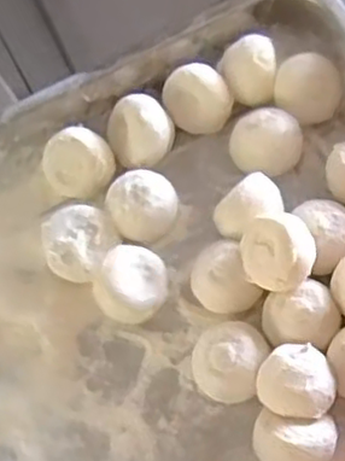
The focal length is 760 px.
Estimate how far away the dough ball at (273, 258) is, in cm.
45.5
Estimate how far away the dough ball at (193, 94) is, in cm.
51.9
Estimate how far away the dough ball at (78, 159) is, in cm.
51.1
